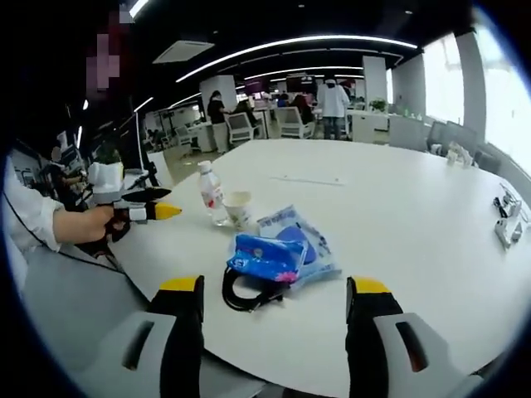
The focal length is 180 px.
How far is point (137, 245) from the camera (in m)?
0.425
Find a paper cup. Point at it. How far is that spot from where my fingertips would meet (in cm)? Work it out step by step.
Where the fingertips would meet: at (287, 273), depth ≈ 12.8 cm
Paper cup: at (236, 202), depth ≈ 43.2 cm
Ahead = object depth - fingertip depth = 43.2 - 12.8 = 30.4 cm
Right of the fingertips ≈ -10.2 cm
Down from the fingertips ≈ -5.4 cm
Total distance = √(ahead² + right² + down²) = √(30.4² + (-10.2)² + (-5.4)²) = 32.5 cm
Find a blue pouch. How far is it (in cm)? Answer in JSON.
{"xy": [275, 260], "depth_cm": 30.4}
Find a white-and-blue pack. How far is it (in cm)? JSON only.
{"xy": [286, 225], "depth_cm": 41.8}
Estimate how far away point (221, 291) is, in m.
0.295
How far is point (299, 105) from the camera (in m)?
2.564
